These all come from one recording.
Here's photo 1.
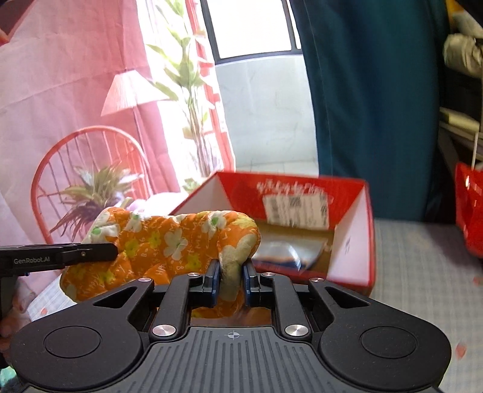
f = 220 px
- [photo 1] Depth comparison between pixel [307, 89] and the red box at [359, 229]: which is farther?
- Pixel [307, 89] sits farther back.
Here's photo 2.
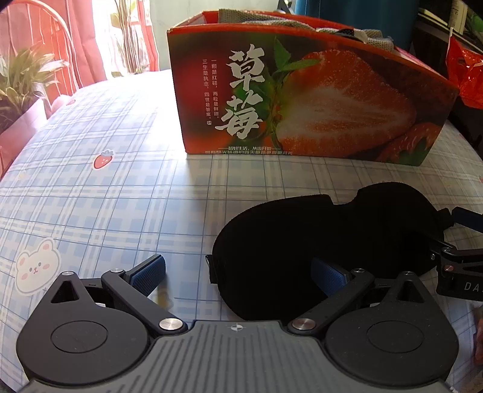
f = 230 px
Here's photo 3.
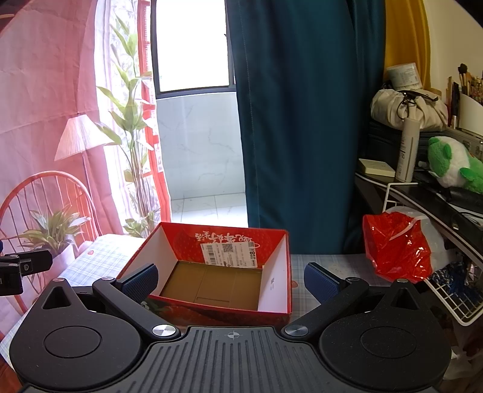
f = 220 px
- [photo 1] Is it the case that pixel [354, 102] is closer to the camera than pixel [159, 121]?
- yes
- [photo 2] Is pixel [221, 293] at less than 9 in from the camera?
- yes
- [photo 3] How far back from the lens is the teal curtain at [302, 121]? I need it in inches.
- 17.9 in.
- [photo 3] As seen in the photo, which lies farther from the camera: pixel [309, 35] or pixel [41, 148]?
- Pixel [41, 148] is farther.
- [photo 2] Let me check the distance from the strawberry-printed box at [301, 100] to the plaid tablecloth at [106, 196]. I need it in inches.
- 8.0 in or so.
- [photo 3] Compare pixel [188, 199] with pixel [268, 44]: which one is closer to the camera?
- Pixel [268, 44].
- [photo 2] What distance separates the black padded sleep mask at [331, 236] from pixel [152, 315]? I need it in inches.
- ~5.4 in
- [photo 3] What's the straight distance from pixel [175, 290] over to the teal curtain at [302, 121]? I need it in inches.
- It comes to 19.0 in.
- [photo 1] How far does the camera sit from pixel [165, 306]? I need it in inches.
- 2.7 in or so.
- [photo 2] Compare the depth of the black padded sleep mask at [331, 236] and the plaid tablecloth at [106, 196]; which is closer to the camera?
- That would be the black padded sleep mask.
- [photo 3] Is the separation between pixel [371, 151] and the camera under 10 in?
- no
